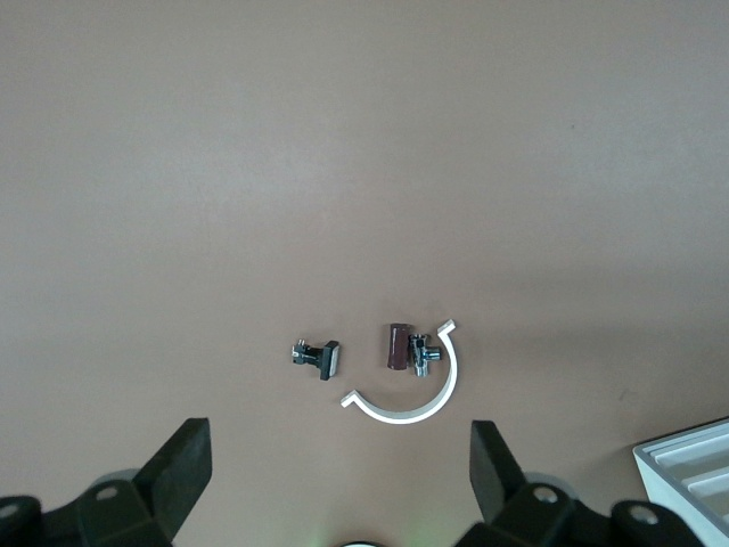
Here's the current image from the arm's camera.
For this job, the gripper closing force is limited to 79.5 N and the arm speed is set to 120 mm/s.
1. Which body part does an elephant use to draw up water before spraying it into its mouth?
An elephant uses its trunk to draw up water.
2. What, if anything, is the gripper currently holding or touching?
The gripper does not appear to be holding or touching any object.
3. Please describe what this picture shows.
A plain beige surface holds a white curved piece, a dark brown cylinder and two small dark fittings with metallic parts, with black gripper fingers at the lower edge and part of a white container at the right.
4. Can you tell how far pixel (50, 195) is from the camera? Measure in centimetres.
63.7 centimeters
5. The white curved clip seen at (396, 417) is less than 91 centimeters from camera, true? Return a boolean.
true
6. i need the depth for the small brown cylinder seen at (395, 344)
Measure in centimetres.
61.6 centimeters
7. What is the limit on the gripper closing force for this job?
79.5 N
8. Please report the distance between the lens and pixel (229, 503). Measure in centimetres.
69.3 centimeters
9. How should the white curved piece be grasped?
Gently, across its thin band
